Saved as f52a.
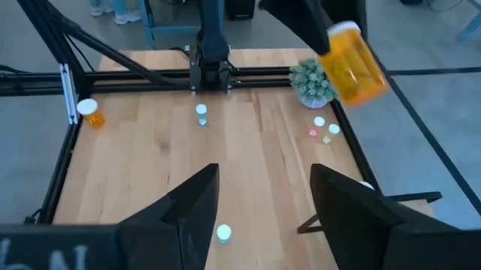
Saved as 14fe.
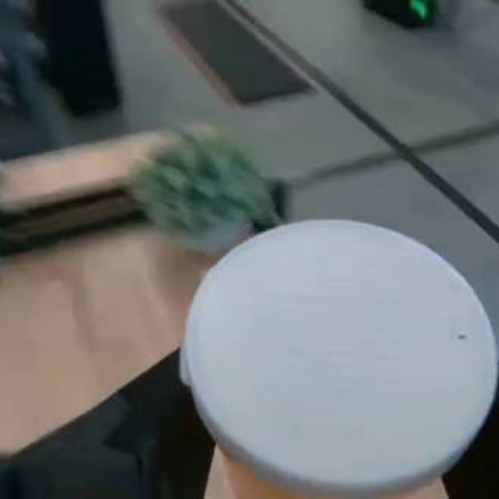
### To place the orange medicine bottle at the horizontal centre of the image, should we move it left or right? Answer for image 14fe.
Left

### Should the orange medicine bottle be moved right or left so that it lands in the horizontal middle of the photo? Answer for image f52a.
Left

